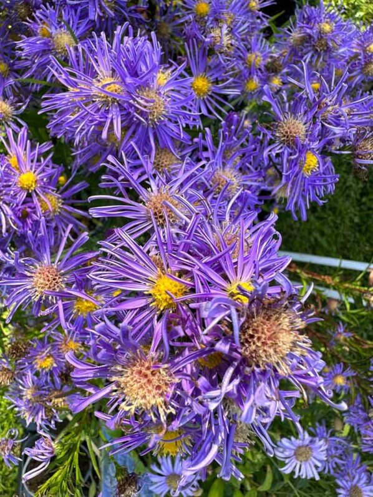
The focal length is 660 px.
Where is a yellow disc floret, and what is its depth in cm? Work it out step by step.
Location: (144, 386)
Edge pixels: (118, 365), (173, 411)
Size in the image = √((173 - 118)² + (411 - 365)²) = 72 px
Physical size ≈ 1.6 cm
Depth = focal length · physical size / size in the image = 660 · 1.6 / 72 = 14.7 cm
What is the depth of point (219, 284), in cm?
14.7
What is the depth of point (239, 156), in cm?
21.6
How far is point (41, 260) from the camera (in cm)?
20.0
